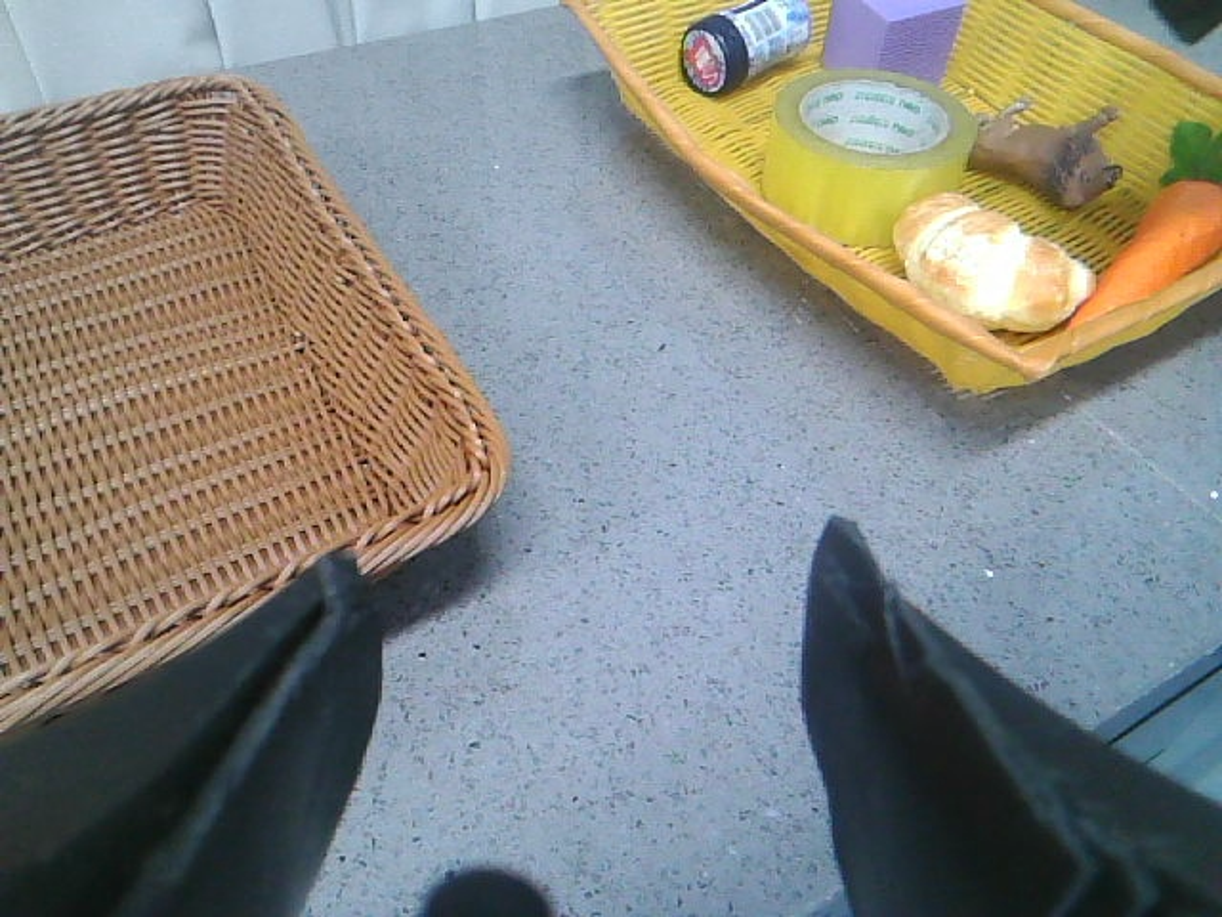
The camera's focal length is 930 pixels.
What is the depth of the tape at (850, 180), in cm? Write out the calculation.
True size: about 10.3 cm
Opposite edges: (772, 127), (958, 185)
Size in the image = sqrt((958 - 772)^2 + (185 - 127)^2) = 195 px
Distance from the camera = focal length * true size / size in the image = 930 * 10.3 / 195 = 49.1 cm
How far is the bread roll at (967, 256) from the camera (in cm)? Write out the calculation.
True size: about 9.2 cm
Opposite edges: (897, 221), (1073, 309)
Size in the image = sqrt((1073 - 897)^2 + (309 - 221)^2) = 197 px
Distance from the camera = focal length * true size / size in the image = 930 * 9.2 / 197 = 43.4 cm
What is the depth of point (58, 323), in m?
0.444
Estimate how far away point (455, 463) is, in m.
0.338
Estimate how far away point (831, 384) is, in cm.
44.9
